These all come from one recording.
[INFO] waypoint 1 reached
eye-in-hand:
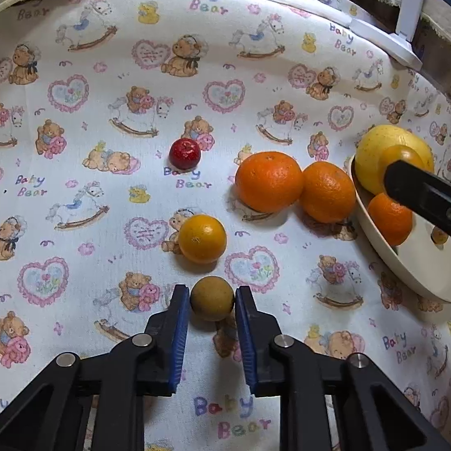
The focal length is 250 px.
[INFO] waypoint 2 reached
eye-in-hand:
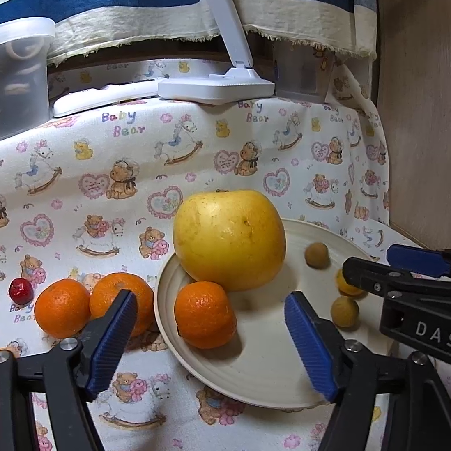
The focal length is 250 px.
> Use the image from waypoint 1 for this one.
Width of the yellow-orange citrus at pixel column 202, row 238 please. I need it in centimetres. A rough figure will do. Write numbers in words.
three centimetres
